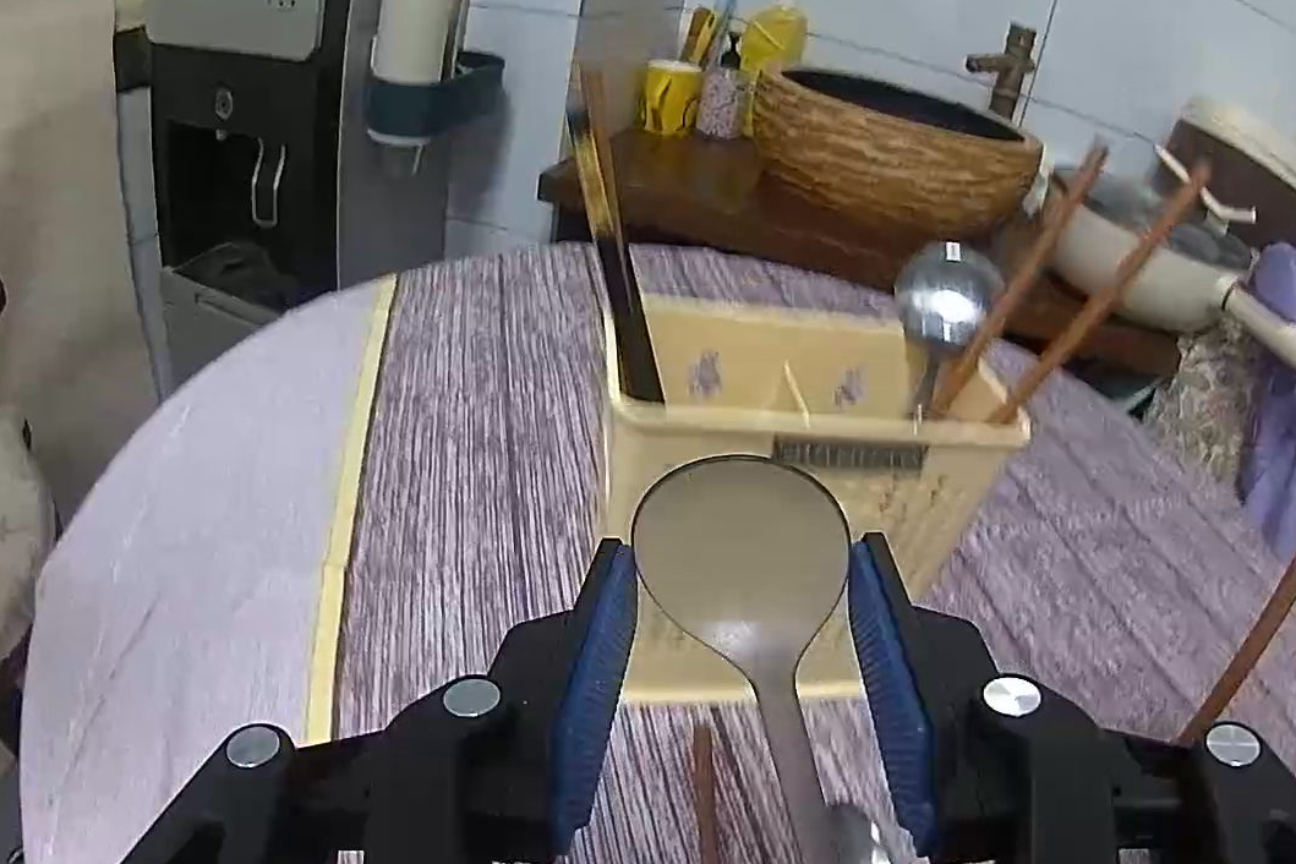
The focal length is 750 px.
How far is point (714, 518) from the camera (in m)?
0.13
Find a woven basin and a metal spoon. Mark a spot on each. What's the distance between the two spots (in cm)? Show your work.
Woven basin: at (874, 148), depth ≈ 78.8 cm
Metal spoon: at (949, 286), depth ≈ 29.3 cm
Offset in the image plane ≈ 21.3 cm
Depth offset = 78.8 - 29.3 = 49.5 cm
Distance = sqrt(offset in the image plane^2 + depth offset^2) = sqrt(21.3^2 + 49.5^2) = 53.9 cm
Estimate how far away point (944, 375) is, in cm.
29.0
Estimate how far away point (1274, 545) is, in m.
0.69
